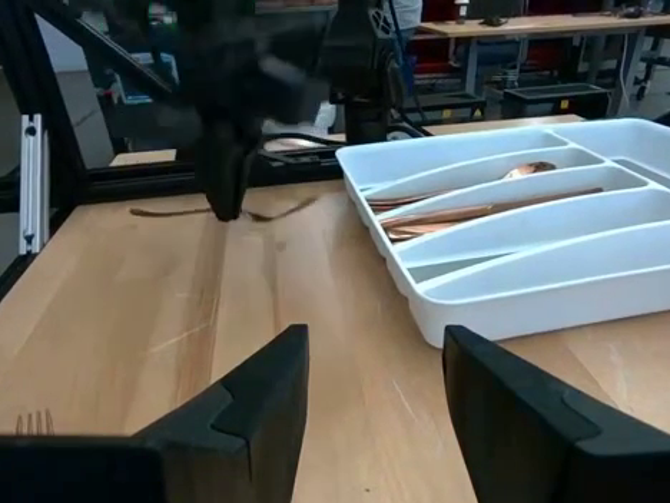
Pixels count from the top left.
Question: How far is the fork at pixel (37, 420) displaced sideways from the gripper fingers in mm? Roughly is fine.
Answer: left 187

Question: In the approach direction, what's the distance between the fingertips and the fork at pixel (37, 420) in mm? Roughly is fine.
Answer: 126

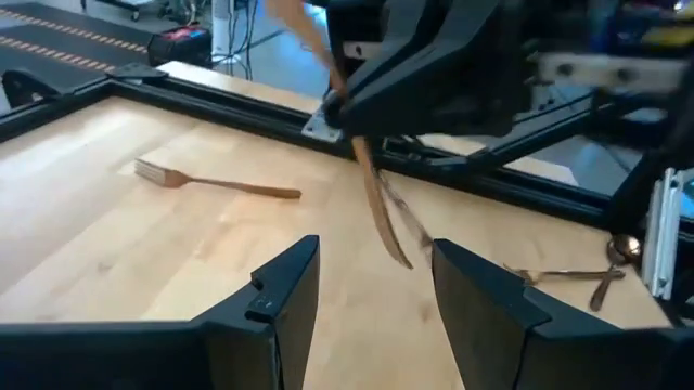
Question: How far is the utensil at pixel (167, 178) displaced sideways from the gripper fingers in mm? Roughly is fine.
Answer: left 208

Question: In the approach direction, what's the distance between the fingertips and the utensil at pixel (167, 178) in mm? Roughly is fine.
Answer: 264

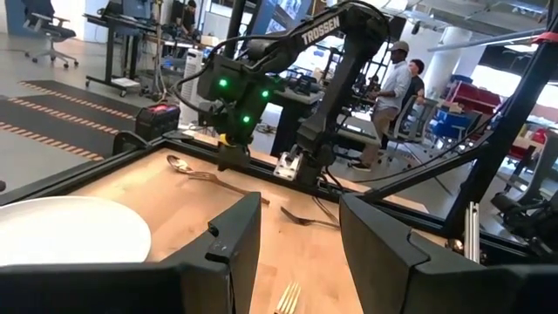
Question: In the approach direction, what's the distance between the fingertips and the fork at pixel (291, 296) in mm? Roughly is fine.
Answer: 195

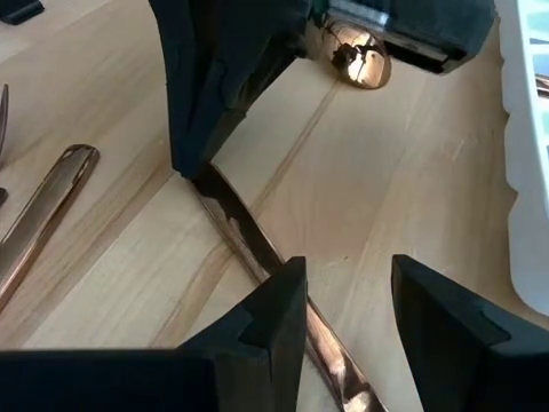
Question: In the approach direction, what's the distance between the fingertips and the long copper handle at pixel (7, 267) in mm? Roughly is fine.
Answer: 23

